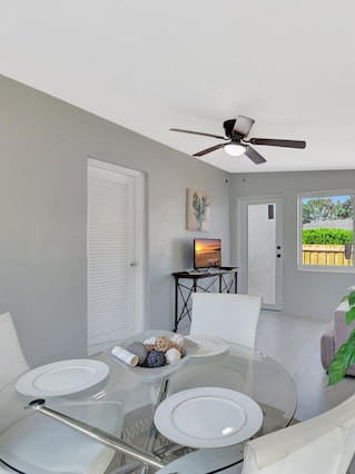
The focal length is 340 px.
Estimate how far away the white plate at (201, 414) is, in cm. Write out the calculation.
Edge pixels: (153, 417), (263, 417)
Actual span ≈ 38.4 cm
Span in the image = 263 − 153 = 110 px
Distance = focal length × actual span / span in the image = 340 × 38.4 / 110 = 118.7 cm
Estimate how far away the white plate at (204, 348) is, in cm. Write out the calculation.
Edge pixels: (185, 348), (228, 348)
Actual span ≈ 23.8 cm
Span in the image = 228 − 185 = 43 px
Distance = focal length × actual span / span in the image = 340 × 23.8 / 43 = 188.2 cm
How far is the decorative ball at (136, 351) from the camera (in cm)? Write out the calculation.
Edge pixels: (129, 343), (144, 364)
Actual span ≈ 11.5 cm
Span in the image = √((144 − 129)² + (364 − 343)²) = 26 px
Distance = focal length × actual span / span in the image = 340 × 11.5 / 26 = 150.4 cm
